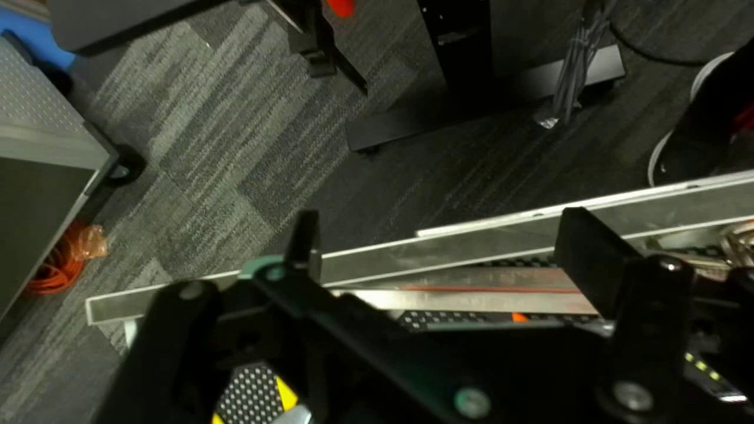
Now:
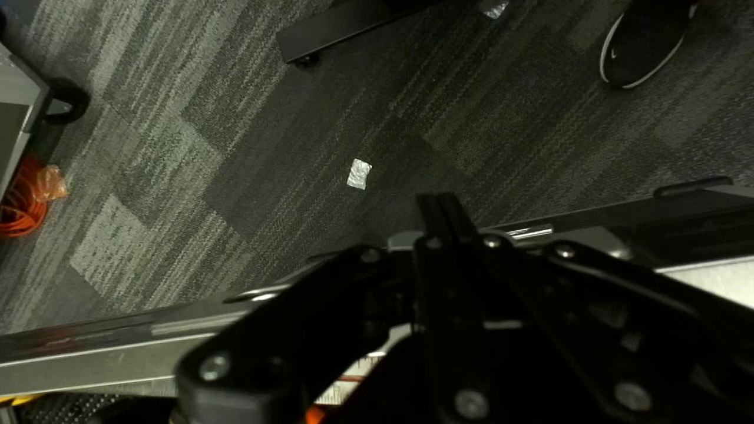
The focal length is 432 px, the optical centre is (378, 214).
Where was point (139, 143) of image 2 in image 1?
[191, 211]
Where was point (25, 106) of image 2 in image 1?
[90, 170]
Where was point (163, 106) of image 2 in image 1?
[220, 178]
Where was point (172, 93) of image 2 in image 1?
[231, 166]
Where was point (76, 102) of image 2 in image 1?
[133, 167]
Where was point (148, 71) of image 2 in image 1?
[209, 144]
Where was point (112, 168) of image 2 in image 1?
[159, 233]
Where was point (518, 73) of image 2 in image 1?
[569, 178]
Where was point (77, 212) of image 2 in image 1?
[114, 273]
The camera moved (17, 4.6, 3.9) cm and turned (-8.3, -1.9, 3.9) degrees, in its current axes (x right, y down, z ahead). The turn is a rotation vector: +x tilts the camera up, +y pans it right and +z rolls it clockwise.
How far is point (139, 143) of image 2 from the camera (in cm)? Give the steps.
In image 1: (191, 211)
Lens distortion: small
With the camera's turn undone = (191, 211) rotated by (8.3, 1.9, -3.9) degrees = (204, 161)
Disparity in x = 204 - 139 = 65 px
Pixels from centre = 204 - 378 = -174 px
Depth = (focal length · move right - pixels from centre · move ahead) / disparity = (432 · 17 - (-174) · 3.9) / 65 = (7344 - (-678.6)) / 65 = 8022.6 / 65 = 123.4 cm
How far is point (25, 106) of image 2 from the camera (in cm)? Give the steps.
In image 1: (90, 170)
Lens distortion: small
With the camera's turn undone = (90, 170) rotated by (8.3, 1.9, -3.9) degrees = (100, 127)
Disparity in x = 100 - 25 = 75 px
Pixels from centre = 100 - 378 = -278 px
Depth = (focal length · move right - pixels from centre · move ahead) / disparity = (432 · 17 - (-278) · 3.9) / 75 = (7344 - (-1084.2)) / 75 = 8428.2 / 75 = 112.4 cm
